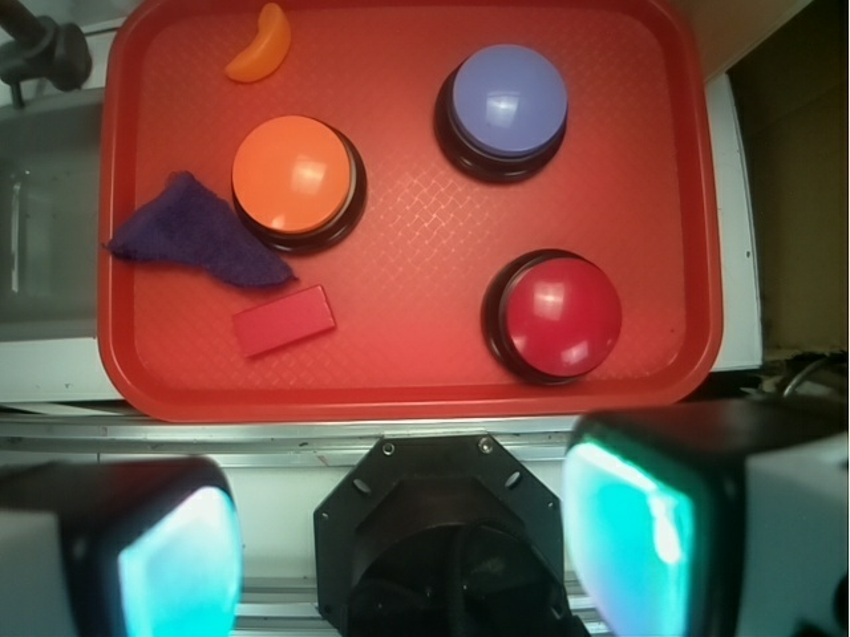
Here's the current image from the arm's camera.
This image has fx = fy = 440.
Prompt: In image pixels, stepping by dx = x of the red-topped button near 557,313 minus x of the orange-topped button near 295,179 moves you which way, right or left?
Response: right

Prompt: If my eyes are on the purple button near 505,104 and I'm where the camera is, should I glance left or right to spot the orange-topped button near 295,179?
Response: left

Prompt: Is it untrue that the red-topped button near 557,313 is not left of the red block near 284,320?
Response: no

